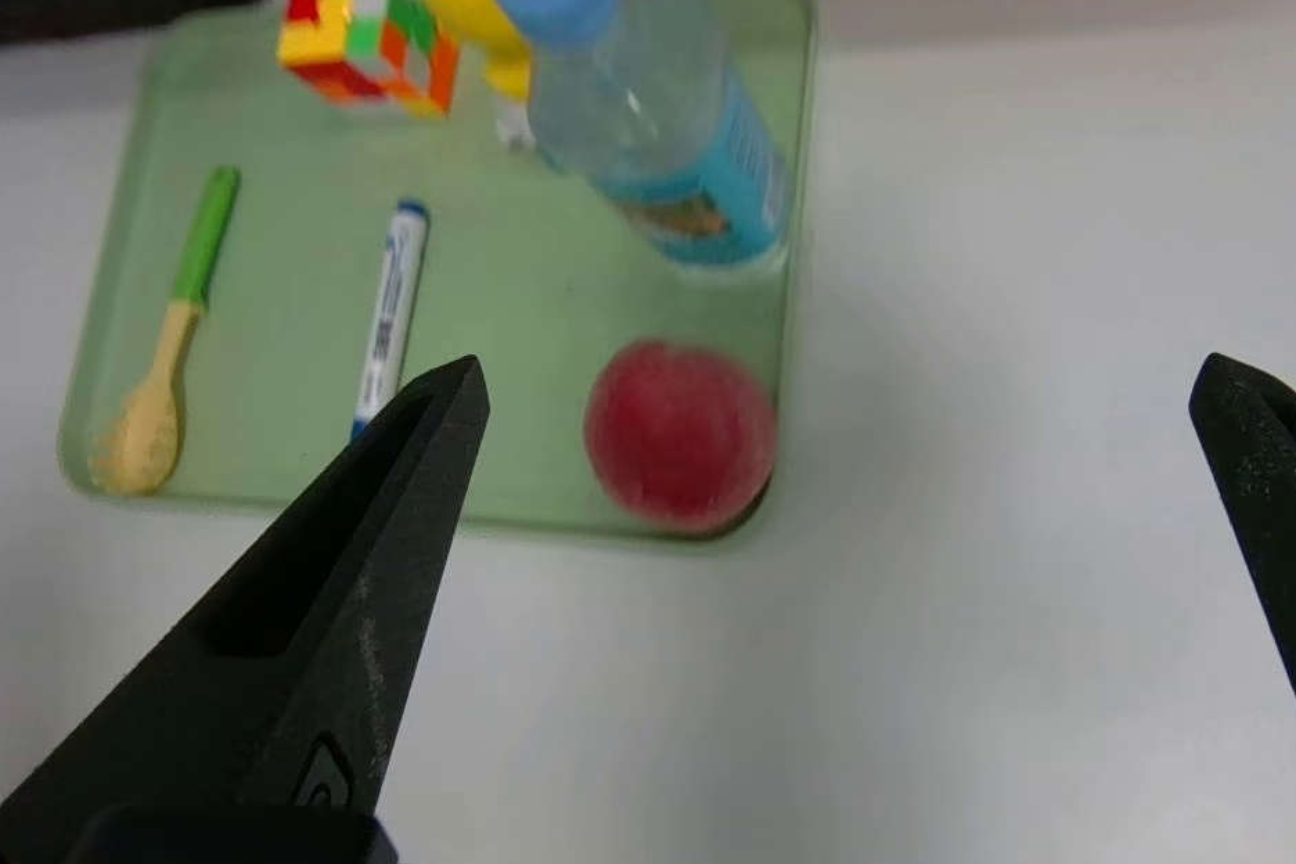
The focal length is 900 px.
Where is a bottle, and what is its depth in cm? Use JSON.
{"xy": [644, 115], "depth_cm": 25.4}
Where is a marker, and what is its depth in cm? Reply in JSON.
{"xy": [403, 247], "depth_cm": 40.8}
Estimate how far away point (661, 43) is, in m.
0.250
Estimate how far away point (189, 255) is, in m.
0.440
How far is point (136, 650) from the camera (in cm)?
41.0
